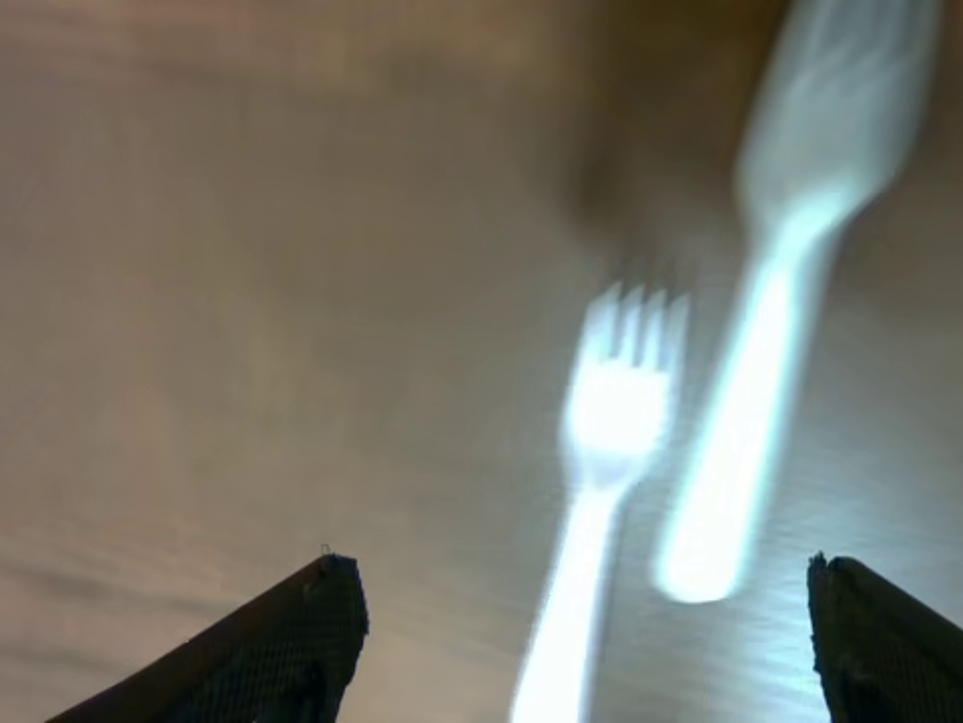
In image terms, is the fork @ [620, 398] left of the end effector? no
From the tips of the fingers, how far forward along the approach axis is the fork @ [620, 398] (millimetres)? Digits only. 79
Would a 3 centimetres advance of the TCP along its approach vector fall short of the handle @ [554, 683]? yes
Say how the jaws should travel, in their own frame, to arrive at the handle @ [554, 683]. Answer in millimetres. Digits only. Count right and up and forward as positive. (-7, -112, 71)
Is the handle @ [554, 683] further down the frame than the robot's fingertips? yes
